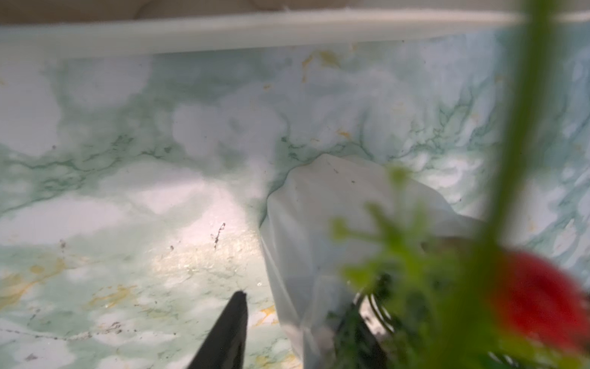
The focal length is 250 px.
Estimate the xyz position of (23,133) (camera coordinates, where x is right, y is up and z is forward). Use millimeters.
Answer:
(-119, 21, 104)

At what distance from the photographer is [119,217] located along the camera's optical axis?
0.126 meters

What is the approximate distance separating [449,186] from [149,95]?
200 mm

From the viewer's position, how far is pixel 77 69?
0.336 feet

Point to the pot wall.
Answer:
[306, 231]

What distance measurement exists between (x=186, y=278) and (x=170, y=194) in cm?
4.9

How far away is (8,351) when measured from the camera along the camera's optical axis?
0.129 meters

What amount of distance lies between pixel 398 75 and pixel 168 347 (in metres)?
0.206

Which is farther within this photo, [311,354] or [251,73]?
[251,73]

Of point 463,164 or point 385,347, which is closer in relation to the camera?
point 385,347

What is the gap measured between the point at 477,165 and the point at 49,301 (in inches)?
10.86

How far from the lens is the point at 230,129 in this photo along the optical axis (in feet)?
0.426

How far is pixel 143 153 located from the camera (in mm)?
121

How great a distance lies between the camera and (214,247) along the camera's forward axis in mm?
147

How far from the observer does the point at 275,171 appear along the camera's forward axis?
145 millimetres

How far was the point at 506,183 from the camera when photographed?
0.207 metres

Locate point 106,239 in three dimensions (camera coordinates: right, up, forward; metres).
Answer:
(-0.096, -0.025, 0.127)

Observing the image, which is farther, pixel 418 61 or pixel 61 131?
pixel 418 61
